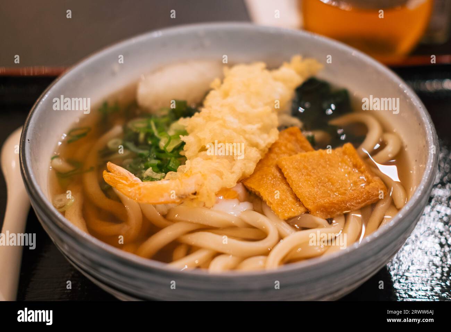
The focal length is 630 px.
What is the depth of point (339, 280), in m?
0.235
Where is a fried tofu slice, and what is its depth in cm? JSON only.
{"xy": [332, 181], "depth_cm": 28.3}
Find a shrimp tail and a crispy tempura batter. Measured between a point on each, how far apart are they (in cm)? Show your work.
Shrimp tail: pixel (150, 187), depth ≈ 26.1 cm
Crispy tempura batter: pixel (224, 126), depth ≈ 29.4 cm
Offset across the image ≈ 4.1 cm
Depth offset = 29.4 - 26.1 = 3.3 cm
Total distance = √(offset across the image² + depth offset²) = √(4.1² + 3.3²) = 5.3 cm
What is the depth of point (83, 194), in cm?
29.3
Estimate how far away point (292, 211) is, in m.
0.273
